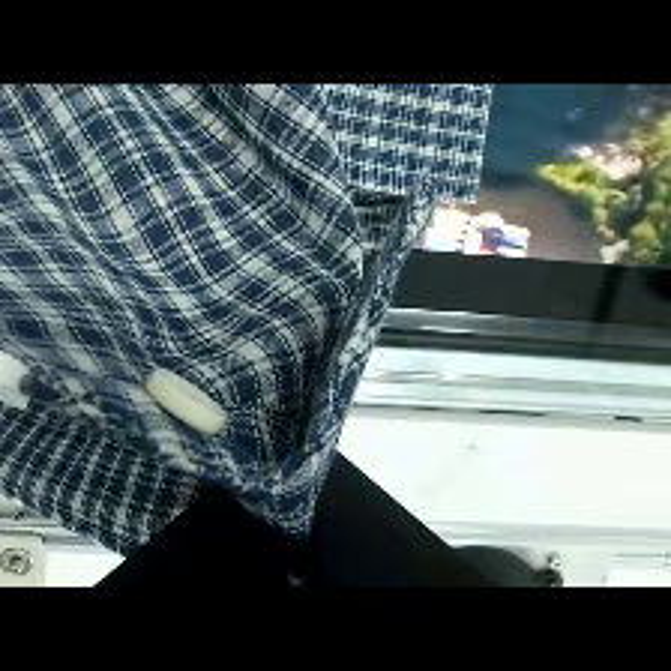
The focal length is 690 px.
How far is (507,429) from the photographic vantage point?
439 millimetres

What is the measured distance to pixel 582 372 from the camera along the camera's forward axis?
42.8cm

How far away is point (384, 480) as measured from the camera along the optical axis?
0.447 metres

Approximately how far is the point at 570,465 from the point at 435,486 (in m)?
0.088

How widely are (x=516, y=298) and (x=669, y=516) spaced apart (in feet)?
0.624

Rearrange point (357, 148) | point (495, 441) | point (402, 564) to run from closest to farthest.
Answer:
point (402, 564) < point (357, 148) < point (495, 441)

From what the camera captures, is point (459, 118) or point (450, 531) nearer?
point (459, 118)

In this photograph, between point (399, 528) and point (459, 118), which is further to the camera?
point (459, 118)

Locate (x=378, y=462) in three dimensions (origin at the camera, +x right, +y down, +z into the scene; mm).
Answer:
(57, 58, 443)

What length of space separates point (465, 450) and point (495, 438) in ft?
0.067

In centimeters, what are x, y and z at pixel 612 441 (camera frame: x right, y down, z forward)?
(20.7, 4.5, 44.3)

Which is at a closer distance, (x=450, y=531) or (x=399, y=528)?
(x=399, y=528)

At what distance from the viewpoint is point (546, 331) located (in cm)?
41.9

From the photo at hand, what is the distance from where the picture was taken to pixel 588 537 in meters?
0.463

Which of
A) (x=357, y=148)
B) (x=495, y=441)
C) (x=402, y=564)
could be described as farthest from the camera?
(x=495, y=441)

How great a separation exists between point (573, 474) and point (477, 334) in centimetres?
11.9

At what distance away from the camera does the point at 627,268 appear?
1.335ft

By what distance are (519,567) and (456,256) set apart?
219mm

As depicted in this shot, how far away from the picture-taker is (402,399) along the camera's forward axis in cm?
43.1

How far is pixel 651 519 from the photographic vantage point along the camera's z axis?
18.15 inches

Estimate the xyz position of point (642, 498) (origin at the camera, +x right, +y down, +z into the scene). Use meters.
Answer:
(0.232, 0.084, 0.456)

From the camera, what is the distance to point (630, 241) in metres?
0.401

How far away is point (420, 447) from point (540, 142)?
7.64 inches
